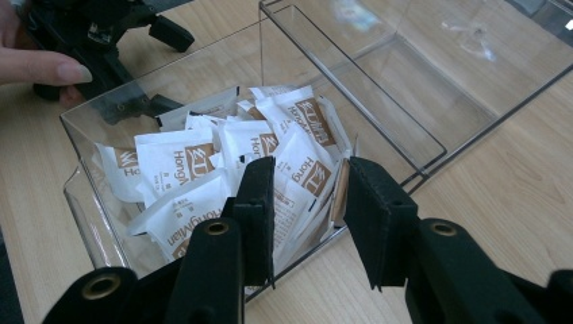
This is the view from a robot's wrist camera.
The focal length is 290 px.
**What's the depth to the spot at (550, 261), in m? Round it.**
0.24 metres

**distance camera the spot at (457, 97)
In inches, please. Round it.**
12 inches

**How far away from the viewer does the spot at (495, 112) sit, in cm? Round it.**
30 centimetres

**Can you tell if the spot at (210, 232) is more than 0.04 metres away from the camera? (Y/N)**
Y

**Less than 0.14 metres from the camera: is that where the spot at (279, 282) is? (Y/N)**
N

